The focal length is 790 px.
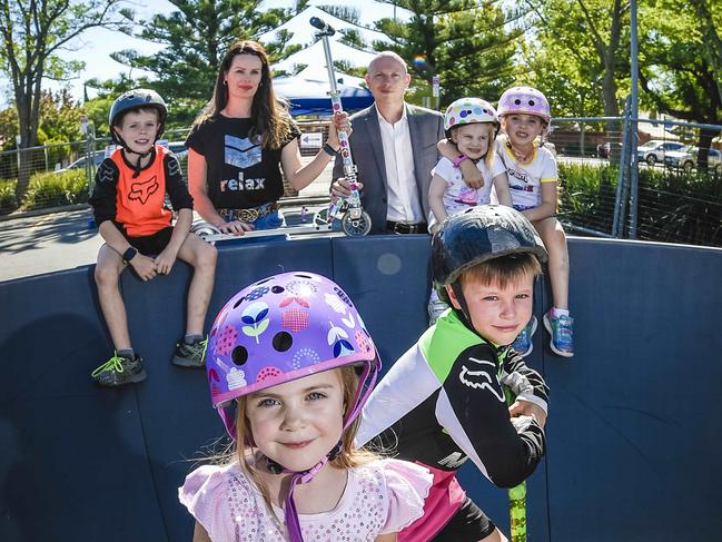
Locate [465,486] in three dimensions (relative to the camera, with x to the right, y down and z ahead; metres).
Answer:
(0.60, 1.24, 4.54)

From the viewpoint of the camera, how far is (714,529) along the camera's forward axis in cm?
426

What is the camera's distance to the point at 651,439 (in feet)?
14.4

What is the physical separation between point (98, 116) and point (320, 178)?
1655 inches

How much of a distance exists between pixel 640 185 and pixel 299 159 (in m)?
7.94

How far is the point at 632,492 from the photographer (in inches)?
172

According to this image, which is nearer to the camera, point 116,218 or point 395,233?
point 116,218

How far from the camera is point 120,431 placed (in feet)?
13.6

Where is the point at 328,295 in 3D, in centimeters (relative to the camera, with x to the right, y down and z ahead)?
(-9, 7, 210)

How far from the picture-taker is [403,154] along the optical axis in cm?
543

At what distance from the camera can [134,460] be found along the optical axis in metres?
4.14

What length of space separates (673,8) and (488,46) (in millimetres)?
10710

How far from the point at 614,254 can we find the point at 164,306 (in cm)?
261

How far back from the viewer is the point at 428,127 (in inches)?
215

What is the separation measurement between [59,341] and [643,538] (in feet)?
10.8

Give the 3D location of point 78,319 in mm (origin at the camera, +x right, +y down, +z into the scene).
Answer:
(-1493, 259, 4159)

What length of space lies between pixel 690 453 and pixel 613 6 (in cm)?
2188

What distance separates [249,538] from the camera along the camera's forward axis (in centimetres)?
205

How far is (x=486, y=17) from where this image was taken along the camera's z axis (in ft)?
98.4

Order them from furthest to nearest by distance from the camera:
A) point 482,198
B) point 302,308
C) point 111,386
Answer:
point 482,198 → point 111,386 → point 302,308

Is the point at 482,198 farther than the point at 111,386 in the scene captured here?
Yes

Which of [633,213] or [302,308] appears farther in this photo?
[633,213]

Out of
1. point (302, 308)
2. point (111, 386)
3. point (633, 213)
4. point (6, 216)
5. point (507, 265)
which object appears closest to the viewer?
point (302, 308)
